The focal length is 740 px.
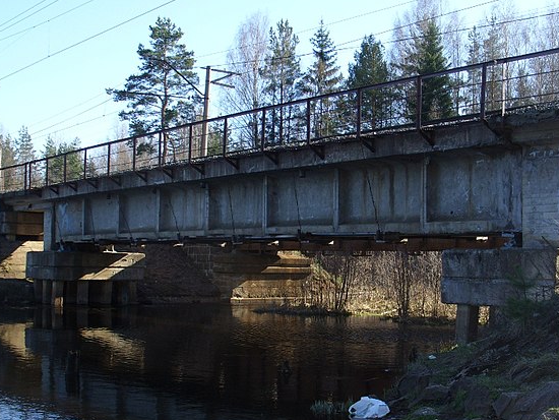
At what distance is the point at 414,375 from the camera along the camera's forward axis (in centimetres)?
1310

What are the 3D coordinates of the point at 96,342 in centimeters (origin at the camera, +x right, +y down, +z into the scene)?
(-621, 449, 2548)

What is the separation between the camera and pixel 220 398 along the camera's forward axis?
16.0m

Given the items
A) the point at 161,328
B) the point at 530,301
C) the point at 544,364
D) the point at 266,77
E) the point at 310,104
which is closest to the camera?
the point at 544,364

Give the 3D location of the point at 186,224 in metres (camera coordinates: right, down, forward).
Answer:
(-3.19, 0.49, 25.78)

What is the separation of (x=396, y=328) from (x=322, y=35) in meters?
30.6

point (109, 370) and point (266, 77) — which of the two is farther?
point (266, 77)

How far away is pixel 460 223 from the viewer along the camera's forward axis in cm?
1576

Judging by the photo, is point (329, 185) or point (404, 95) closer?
point (329, 185)

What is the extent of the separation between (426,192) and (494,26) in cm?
3551

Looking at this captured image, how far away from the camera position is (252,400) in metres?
15.6

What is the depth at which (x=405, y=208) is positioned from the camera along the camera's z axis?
56.9 feet

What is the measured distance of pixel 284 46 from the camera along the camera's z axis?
55564mm

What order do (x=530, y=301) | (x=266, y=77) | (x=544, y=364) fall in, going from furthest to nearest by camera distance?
(x=266, y=77) → (x=530, y=301) → (x=544, y=364)

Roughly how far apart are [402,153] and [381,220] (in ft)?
6.75

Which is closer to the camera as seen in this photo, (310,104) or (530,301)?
(530,301)

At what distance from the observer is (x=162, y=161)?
26.7 m

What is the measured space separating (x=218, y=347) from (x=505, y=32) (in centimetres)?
3399

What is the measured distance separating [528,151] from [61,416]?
33.9 feet

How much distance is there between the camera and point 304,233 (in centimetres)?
2017

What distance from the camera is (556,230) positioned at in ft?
44.7

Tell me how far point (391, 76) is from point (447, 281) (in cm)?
3673

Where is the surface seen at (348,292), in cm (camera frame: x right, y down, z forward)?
(336, 404, 3613)
